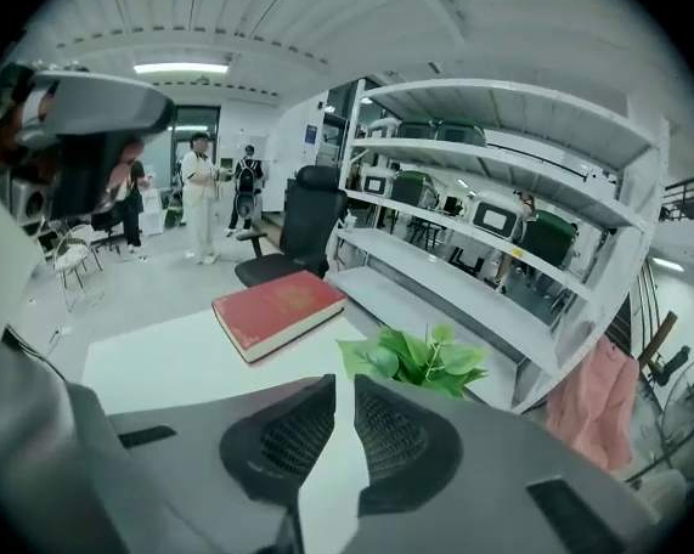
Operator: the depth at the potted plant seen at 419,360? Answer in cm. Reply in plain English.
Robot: The z-distance from the camera to the potted plant seen at 419,360 is 20.5 cm.
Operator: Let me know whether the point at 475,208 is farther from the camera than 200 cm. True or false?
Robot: false
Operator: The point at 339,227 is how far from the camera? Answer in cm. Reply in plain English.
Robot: The point at 339,227 lies at roughly 170.2 cm from the camera.
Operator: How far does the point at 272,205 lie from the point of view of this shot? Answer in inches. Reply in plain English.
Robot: The camera is separated from the point at 272,205 by 157.5 in.
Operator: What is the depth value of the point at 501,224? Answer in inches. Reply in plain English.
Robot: The point at 501,224 is at a depth of 33.4 in.
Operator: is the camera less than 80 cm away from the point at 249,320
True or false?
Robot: true
